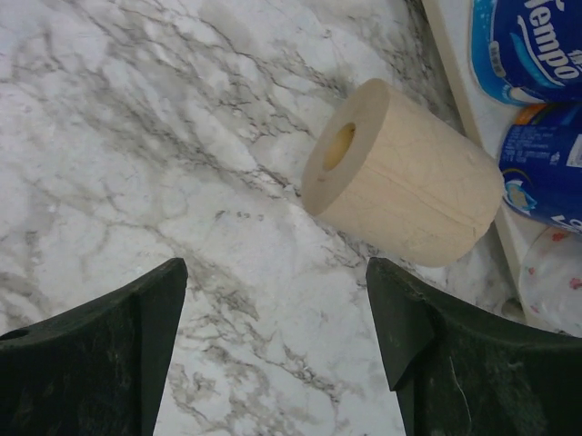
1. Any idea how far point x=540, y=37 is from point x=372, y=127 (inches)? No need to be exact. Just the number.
4
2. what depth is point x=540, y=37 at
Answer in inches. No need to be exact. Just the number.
8
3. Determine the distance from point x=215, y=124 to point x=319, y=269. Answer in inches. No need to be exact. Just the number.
6
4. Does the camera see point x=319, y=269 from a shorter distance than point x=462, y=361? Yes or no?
no
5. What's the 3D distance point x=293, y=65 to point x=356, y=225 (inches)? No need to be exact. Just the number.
6
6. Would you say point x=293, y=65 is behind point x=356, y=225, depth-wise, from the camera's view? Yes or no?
yes
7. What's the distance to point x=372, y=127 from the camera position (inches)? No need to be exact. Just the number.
9
